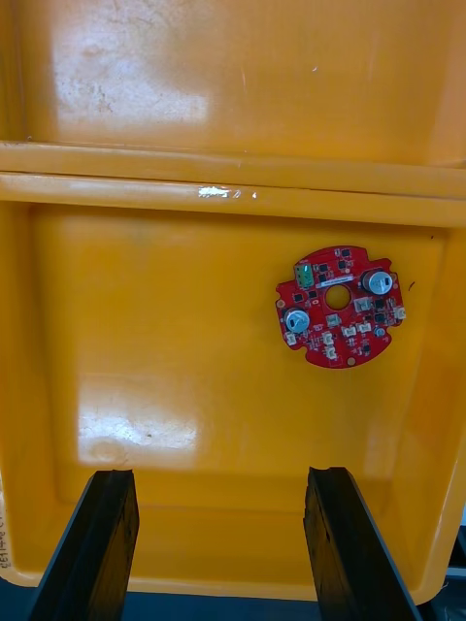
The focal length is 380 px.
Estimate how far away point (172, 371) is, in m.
0.307
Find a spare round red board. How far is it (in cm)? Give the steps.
Location: (340, 307)
Endpoints: (280, 320), (401, 293)
Span in the image = √((401 − 280)² + (320 − 293)²) = 124 px
Physical span ≈ 9.1 cm
Depth = focal length × physical span ÷ span in the image = 380 × 9.1 ÷ 124 = 27.9 cm
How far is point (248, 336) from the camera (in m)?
0.297
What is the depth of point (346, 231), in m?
0.273
